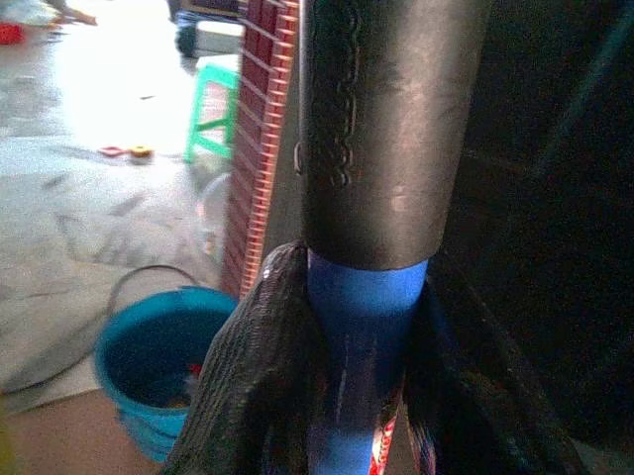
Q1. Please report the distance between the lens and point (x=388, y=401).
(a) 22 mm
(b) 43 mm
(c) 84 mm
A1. c

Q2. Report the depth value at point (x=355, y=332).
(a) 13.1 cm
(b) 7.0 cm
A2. b

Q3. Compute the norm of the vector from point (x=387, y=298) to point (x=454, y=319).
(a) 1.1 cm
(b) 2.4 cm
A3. a

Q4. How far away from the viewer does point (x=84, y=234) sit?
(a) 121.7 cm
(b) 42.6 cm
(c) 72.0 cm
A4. a

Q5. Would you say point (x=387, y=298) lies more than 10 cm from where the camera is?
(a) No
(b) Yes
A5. a

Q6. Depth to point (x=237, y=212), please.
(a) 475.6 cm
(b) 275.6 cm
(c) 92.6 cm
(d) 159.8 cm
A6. c

